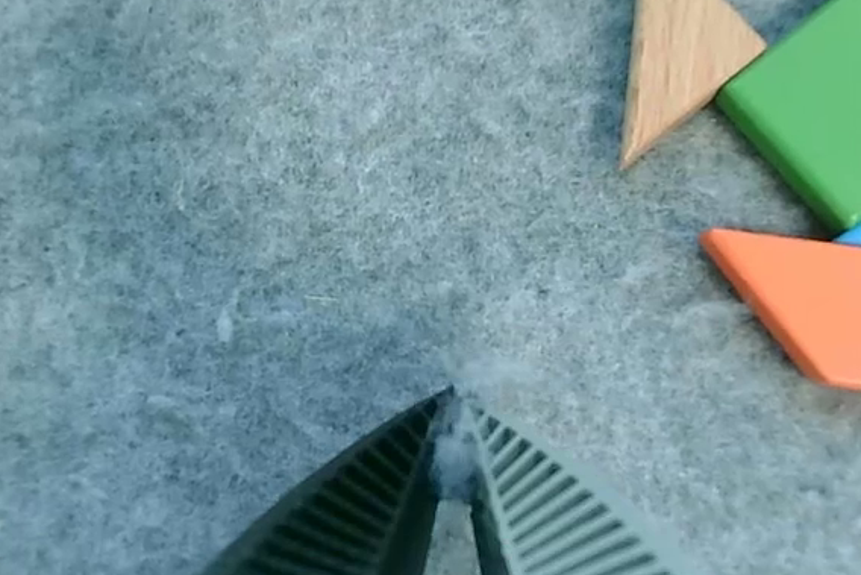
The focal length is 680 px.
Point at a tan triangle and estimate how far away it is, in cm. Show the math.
Position in the image: (681, 38)
Opposite edges: (631, 53), (744, 65)
Span in pixels = √((744 - 631)² + (65 - 53)²) = 114 px
Actual span ≈ 2.0 cm
Distance = focal length × actual span / span in pixels = 680 × 2.0 / 114 = 11.9 cm
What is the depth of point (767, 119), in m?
0.125
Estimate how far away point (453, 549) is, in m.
0.131
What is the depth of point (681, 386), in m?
0.129
